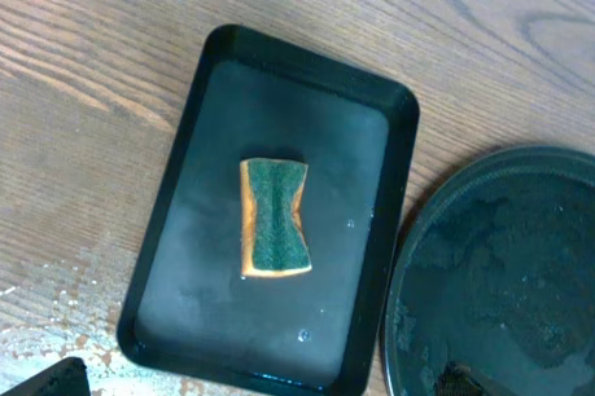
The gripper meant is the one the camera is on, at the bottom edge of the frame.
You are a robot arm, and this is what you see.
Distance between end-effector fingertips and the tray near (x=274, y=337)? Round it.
25 cm.
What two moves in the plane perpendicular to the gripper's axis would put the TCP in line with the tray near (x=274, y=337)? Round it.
Right 1 cm, then down 15 cm.
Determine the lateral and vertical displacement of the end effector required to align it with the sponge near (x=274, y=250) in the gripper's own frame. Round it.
Right 1 cm, then down 8 cm.
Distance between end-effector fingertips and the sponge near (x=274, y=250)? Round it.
23 cm.
